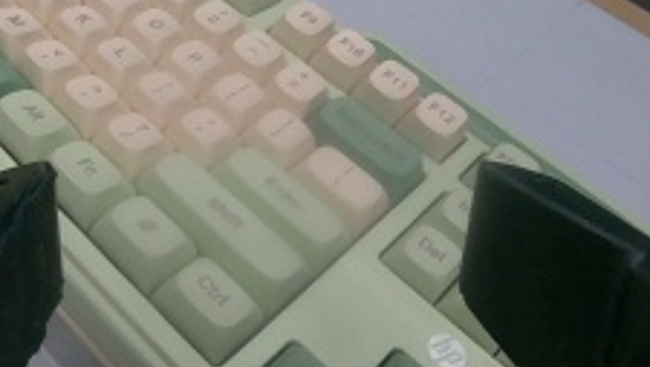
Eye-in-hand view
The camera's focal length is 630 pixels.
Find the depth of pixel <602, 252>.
3.2 inches
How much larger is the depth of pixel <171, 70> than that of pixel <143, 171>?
1.2 inches
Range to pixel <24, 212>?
3.1 inches
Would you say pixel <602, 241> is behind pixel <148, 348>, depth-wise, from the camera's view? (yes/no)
No
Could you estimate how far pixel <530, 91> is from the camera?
12.7 inches
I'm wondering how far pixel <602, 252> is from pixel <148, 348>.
3.9 inches
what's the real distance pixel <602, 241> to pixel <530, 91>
10.0 inches
